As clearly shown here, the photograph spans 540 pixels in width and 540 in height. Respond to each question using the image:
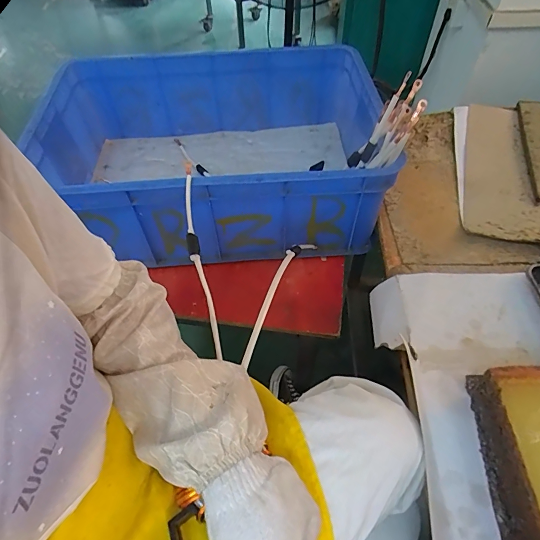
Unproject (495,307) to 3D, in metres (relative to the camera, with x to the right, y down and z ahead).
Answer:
(0.325, 0.054, 0.546)

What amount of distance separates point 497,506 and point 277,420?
9.77 inches

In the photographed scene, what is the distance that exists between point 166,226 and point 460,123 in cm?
66.6

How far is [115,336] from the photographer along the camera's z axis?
373 mm

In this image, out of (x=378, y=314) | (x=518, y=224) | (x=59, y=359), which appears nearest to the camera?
(x=59, y=359)

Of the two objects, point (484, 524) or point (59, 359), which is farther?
point (484, 524)

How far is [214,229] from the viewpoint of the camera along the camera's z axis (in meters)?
0.64

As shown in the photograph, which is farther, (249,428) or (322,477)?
(322,477)

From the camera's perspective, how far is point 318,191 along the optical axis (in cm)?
59.1

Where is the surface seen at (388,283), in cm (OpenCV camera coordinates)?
(18.4, 2.1, 58.6)

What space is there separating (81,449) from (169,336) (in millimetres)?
121

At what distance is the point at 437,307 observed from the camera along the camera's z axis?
0.55m

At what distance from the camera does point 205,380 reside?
345 mm

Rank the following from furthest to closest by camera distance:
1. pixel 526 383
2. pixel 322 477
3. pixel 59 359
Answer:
1. pixel 526 383
2. pixel 322 477
3. pixel 59 359

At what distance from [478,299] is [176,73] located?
31.16 inches

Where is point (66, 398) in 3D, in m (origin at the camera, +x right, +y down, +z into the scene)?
(-0.134, 0.084, 0.250)

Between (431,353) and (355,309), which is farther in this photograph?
(355,309)

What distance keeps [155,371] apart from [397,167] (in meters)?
0.43

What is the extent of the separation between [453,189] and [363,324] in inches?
22.07

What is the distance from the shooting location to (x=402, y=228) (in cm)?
67.7

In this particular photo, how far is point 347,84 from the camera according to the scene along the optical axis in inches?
32.03

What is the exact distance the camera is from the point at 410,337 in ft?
1.72

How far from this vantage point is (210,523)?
29.2 centimetres
